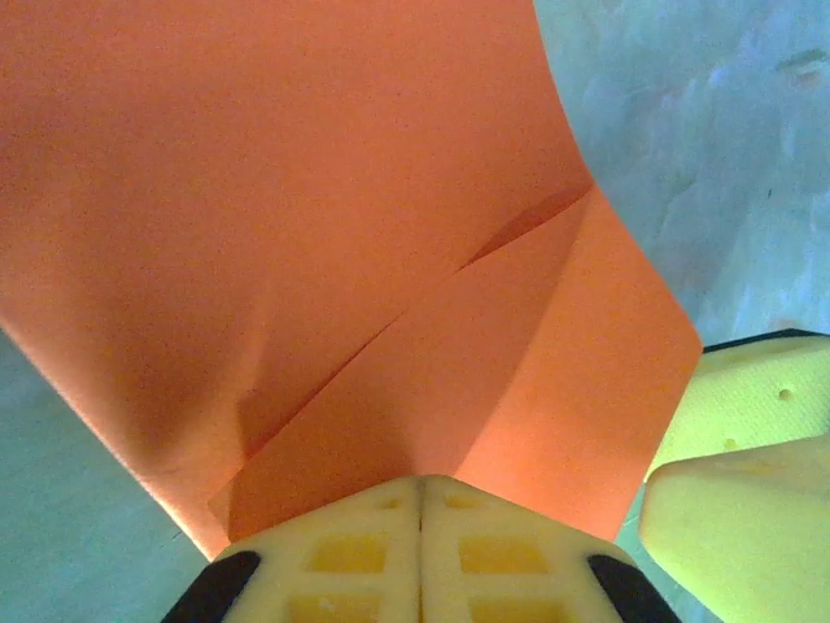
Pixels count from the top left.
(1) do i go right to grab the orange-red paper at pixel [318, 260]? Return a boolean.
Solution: False
